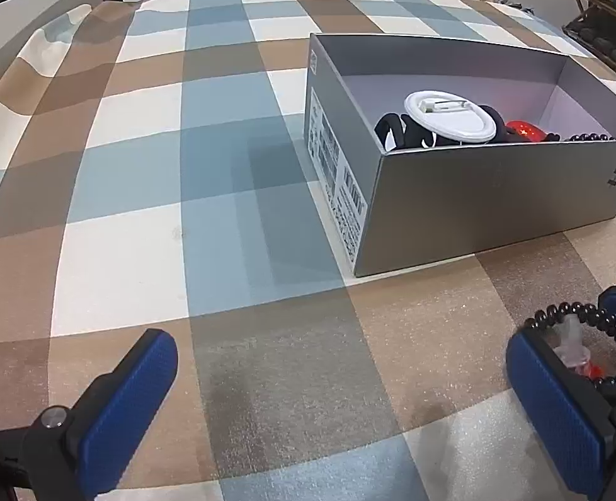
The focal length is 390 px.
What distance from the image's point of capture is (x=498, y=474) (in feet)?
0.358

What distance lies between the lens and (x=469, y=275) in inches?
6.40

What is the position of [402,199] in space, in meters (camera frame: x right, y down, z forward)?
(0.032, -0.017, 0.127)

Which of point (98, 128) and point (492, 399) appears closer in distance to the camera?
point (492, 399)

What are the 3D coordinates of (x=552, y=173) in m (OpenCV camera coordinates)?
(0.101, -0.031, 0.136)

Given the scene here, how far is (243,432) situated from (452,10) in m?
0.525

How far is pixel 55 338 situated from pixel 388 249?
143 millimetres

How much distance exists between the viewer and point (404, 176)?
0.118 metres

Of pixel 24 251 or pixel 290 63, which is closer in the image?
pixel 24 251

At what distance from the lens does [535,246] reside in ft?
0.569

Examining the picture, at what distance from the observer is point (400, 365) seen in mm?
137

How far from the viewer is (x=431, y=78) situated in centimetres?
19.7

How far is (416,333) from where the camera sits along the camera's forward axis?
14.6 cm

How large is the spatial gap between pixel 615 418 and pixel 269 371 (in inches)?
4.32

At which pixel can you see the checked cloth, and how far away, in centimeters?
(140, 236), 16.9 centimeters

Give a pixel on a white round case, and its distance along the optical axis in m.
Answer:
[451,116], 0.153 m

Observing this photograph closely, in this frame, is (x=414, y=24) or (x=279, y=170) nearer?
(x=279, y=170)

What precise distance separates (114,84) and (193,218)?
16.9cm

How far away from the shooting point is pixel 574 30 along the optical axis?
3.954ft
